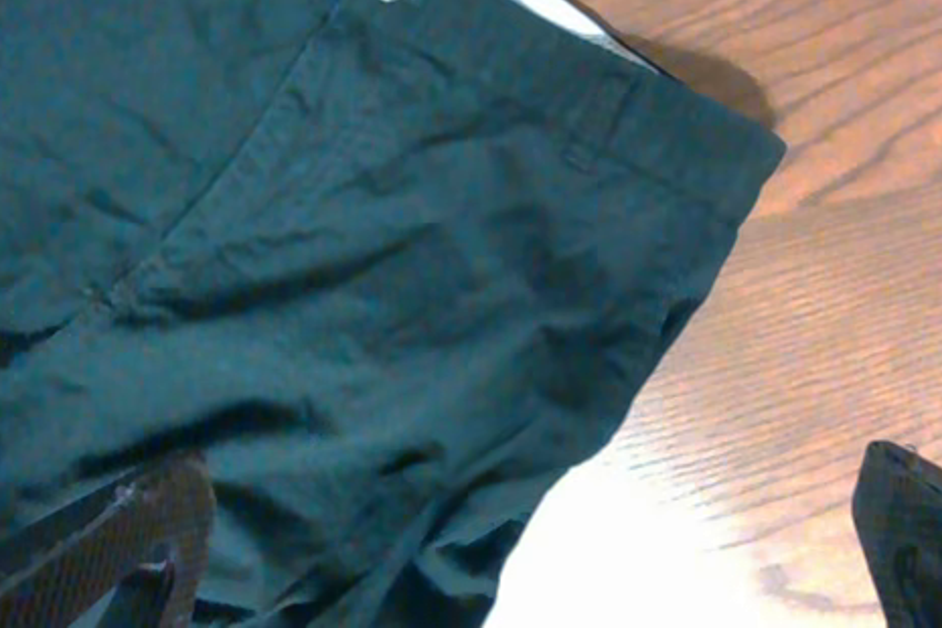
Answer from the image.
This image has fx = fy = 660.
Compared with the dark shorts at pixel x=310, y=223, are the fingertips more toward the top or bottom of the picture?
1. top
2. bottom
2.
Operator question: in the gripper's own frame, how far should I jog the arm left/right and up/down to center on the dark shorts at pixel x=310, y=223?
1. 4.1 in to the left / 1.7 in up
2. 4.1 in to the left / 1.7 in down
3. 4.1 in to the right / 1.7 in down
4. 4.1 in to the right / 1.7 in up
2.
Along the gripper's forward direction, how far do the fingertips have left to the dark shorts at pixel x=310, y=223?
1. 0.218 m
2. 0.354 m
1.
